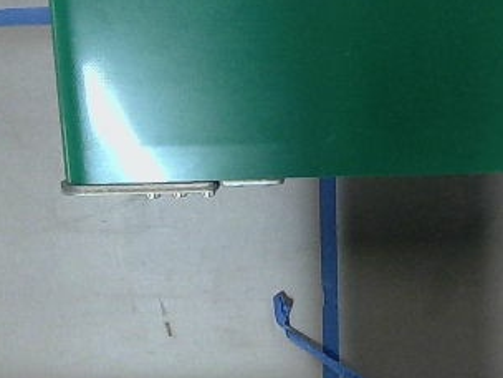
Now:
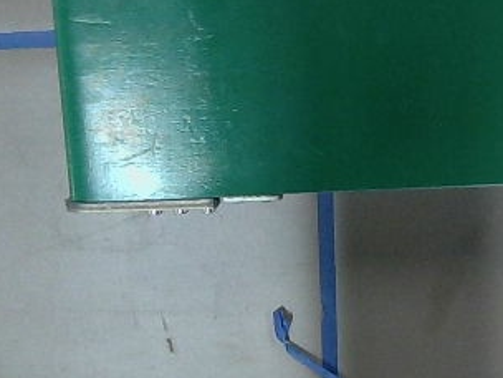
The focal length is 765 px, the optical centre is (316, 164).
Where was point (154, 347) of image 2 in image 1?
[152, 331]
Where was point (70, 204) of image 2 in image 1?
[66, 186]
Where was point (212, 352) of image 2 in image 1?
[211, 337]
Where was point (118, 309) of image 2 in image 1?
[115, 292]
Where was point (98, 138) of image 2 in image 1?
[95, 119]
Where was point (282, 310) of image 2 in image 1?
[282, 295]
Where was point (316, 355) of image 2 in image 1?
[317, 340]
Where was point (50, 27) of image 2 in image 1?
[45, 3]
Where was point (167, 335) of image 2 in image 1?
[166, 319]
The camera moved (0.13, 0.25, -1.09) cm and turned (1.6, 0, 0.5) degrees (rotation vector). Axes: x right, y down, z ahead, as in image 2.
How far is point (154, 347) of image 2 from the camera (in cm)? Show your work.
Same point in image 1: (152, 331)
Lens distortion: small
Without the rotation = (152, 331) rotated by (-1.6, 0, -0.5) degrees = (152, 355)
Shift in y = 355 - 347 = 8 px, too small to triangulate
Depth by eye ≈ 48.9 cm
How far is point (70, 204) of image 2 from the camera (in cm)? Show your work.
Same point in image 1: (66, 186)
Lens distortion: small
Without the rotation = (66, 186) rotated by (-1.6, 0, -0.5) degrees = (66, 210)
Shift in y = 210 - 204 = 6 px, too small to triangulate
Depth by eye ≈ 40.3 cm
